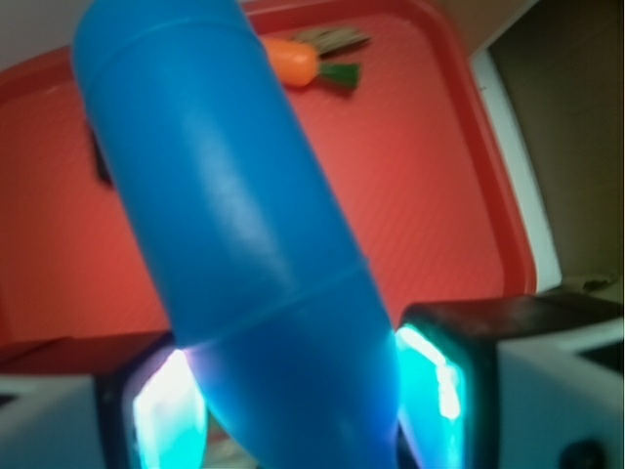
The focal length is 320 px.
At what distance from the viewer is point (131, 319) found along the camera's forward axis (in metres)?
0.23

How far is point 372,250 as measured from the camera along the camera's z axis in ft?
0.83

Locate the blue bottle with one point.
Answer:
(225, 224)

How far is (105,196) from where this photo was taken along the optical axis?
0.755ft
